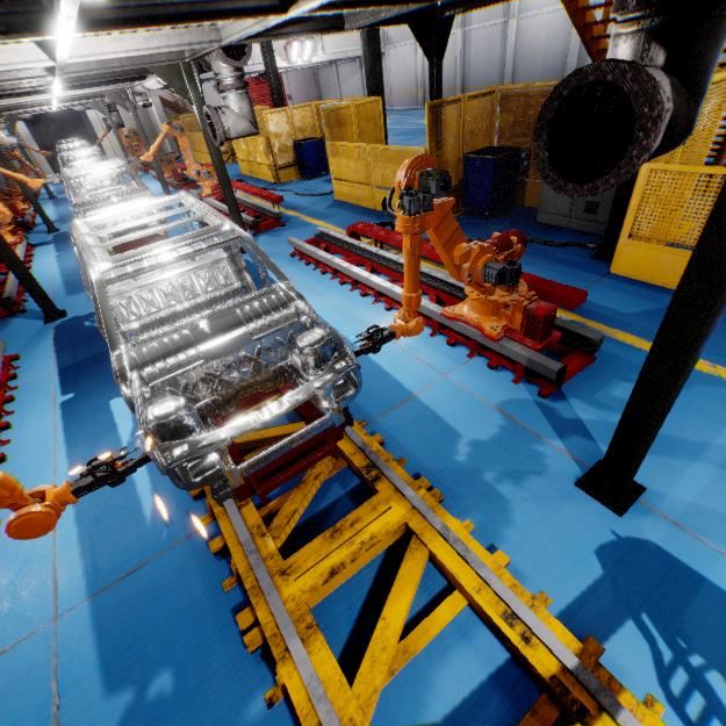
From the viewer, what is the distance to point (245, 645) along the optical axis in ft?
8.08

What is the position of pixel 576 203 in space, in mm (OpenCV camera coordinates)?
(3913, -2909, 6832)

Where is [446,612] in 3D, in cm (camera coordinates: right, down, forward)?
(54, 162, 240)

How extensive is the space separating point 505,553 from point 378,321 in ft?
11.4

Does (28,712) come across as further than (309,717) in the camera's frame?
Yes

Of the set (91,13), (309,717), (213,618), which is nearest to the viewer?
(309,717)

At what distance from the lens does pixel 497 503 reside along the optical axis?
3.01 metres

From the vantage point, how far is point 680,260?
491cm

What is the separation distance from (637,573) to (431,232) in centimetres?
312

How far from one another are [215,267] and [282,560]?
13.9ft

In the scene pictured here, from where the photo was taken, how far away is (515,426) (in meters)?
3.60

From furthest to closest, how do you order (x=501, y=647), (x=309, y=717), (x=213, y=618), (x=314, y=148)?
(x=314, y=148) > (x=213, y=618) > (x=501, y=647) > (x=309, y=717)

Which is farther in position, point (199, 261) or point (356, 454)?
point (199, 261)

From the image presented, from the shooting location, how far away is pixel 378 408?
4037 millimetres

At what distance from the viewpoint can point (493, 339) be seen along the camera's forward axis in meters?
4.05

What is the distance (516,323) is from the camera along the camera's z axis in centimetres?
404

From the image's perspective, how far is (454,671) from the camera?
222cm

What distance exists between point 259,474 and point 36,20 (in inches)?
154

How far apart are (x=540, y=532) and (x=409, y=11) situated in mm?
6237

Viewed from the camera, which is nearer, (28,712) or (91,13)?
(28,712)

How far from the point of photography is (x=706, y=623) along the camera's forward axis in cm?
225

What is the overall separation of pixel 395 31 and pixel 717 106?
31.5 metres

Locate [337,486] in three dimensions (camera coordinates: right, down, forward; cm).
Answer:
(-23, 111, 333)
